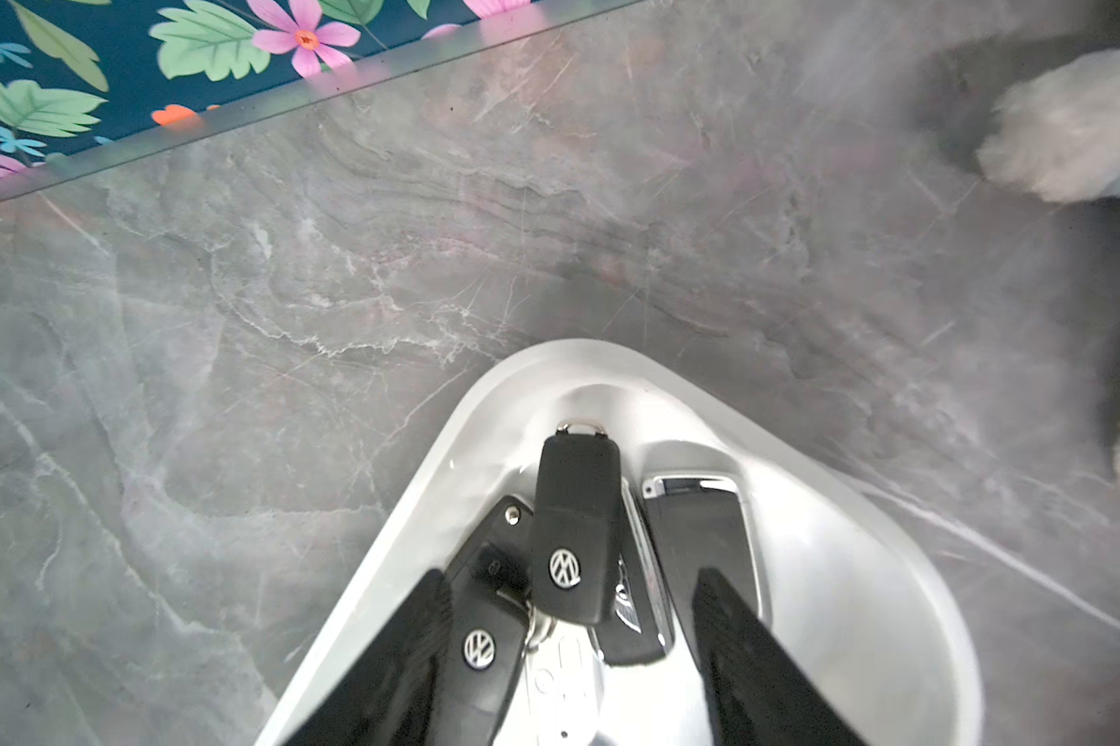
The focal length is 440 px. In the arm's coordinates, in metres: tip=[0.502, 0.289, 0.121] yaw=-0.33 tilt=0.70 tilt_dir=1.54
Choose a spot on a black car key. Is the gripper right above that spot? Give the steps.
Black car key: at (576, 534)
Going straight down, the gripper lands at: (603, 529)
Gap right in the image ≈ -0.010 m
Gap up in the image ≈ -0.002 m
Image right, in the arm's axes = (cos(yaw), sin(yaw)) = (cos(-0.33), sin(-0.33)) = (0.946, -0.324)
Image up, in the arm's axes = (-sin(yaw), cos(yaw)) = (0.324, 0.946)
Move = gap right × image right + gap up × image up = -0.010 × (0.946, -0.324) + (-0.002) × (0.324, 0.946) = (-0.010, 0.001) m
Goal = tip + move = (0.502, 0.289) + (-0.010, 0.001) = (0.492, 0.290) m
Distance to move = √((-0.010)² + 0.001²) = 0.010 m
Lined up (within 0.02 m)? 0.010 < 0.02, so yes
